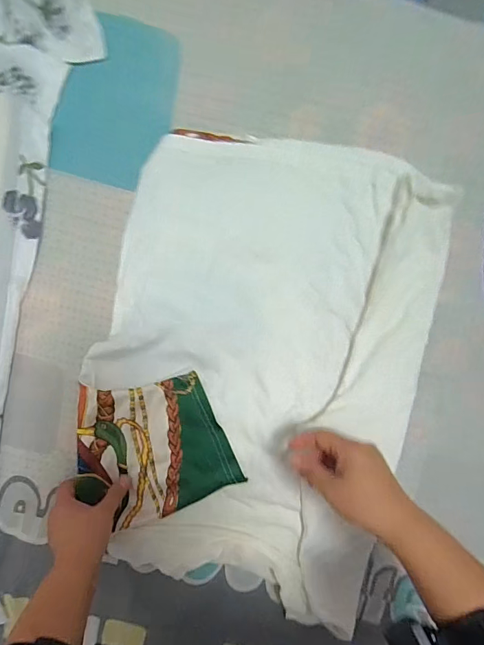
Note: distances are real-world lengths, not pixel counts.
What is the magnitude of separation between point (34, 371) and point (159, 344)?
16.6 centimetres

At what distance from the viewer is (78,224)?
515 millimetres

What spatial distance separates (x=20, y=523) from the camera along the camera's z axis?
484 millimetres

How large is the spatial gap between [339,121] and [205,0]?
20.7cm

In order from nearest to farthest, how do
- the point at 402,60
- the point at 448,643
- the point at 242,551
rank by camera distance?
the point at 448,643, the point at 242,551, the point at 402,60

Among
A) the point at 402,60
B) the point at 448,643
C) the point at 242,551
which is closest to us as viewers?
the point at 448,643

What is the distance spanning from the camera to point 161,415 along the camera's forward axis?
49.4cm

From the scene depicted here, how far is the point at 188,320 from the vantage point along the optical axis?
505mm

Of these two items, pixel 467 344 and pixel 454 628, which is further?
pixel 467 344

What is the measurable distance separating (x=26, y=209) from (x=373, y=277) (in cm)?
43.6

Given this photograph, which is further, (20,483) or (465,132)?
(465,132)

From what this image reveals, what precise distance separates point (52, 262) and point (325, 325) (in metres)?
0.354

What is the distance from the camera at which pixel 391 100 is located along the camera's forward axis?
533 mm

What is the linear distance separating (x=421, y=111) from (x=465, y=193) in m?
0.115

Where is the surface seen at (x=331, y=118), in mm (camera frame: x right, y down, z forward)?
(107, -245, 530)

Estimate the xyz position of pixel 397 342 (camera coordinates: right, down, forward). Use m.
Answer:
(0.193, 0.027, 0.509)

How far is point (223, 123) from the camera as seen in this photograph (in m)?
0.536

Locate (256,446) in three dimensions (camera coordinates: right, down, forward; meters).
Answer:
(0.018, 0.156, 0.489)

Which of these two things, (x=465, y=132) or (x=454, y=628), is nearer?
(x=454, y=628)

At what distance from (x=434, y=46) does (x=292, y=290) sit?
0.333m

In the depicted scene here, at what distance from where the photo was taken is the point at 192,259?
1.672 ft

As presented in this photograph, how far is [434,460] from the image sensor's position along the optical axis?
510 millimetres

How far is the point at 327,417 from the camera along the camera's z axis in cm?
49.2
